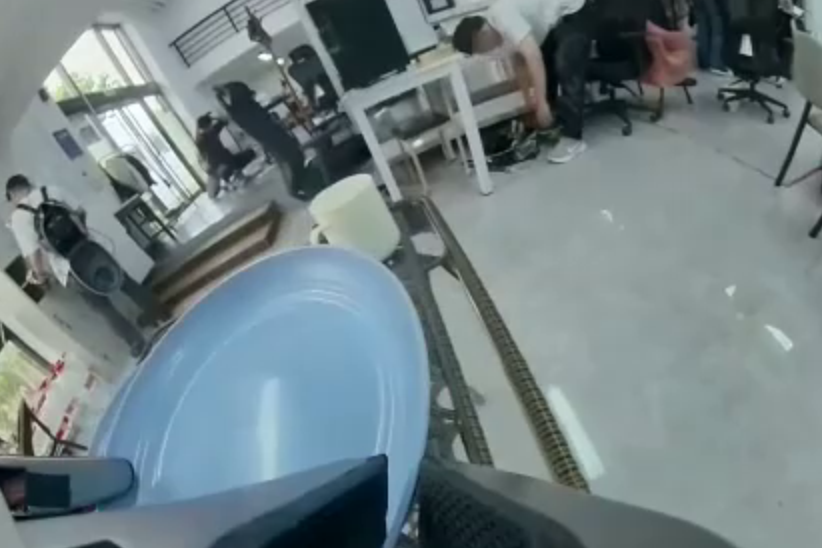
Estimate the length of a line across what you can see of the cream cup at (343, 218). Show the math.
Actual span ~ 9.8 cm
Endpoints: (311, 218), (393, 218)
Apparent span = 393 - 311 = 82 px
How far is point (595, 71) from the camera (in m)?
1.469
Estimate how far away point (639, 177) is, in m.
1.284
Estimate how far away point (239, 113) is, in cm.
133.4
